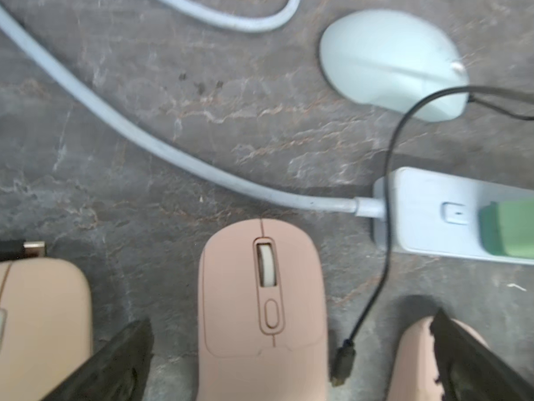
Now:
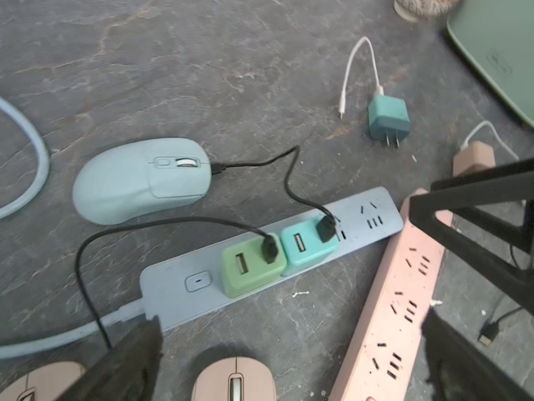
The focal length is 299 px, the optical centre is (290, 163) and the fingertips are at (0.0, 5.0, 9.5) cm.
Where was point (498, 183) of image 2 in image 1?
out of view
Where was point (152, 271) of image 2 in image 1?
[410, 174]
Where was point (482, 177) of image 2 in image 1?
out of view
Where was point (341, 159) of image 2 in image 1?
out of view
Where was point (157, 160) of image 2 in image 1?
[441, 50]
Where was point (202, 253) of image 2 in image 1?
[464, 183]
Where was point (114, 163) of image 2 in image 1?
[392, 28]
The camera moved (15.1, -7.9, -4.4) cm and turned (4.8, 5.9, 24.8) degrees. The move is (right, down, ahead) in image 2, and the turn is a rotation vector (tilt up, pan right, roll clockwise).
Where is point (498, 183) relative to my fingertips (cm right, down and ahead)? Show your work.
Same point in image 1: out of view, so can't triangulate
Estimated depth ~ 14.6 cm
Right of the camera = (x - centre x) * depth / focal length = (498 - 290) * 14.6 / 299 = 10.2 cm
Down from the camera = (y - centre y) * depth / focal length = (183 - 163) * 14.6 / 299 = 1.0 cm
Offset = (right, down, depth) - fingertips = (10.2, 1.0, 14.6) - (0.0, 5.0, 9.5) = (10.2, -4.0, 5.1) cm
Between the fingers? no
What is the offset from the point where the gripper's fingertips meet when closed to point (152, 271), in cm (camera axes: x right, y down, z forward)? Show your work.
Same point in image 1: (410, 174)
Lens distortion: small
Corrected for the turn = (410, 174) rotated by (-4.8, -5.9, -24.8) degrees = (375, 154)
Parallax in x = 375 - 152 = 223 px
Pixels from centre = 375 - 290 = 85 px
Depth = (focal length * move right - pixels from centre * move ahead) / parallax = (299 * 15.1 - 85 * (-4.4)) / 223 = (4514.9 - (-374)) / 223 = 4888.9 / 223 = 21.9 cm
Right of the camera ~ -10.1 cm
Down from the camera ~ 7.4 cm
Offset = (right, down, depth) - fingertips = (-10.1, 7.4, 21.9) - (0.0, 5.0, 9.5) = (-10.1, 2.4, 12.4) cm
Between the fingers? no
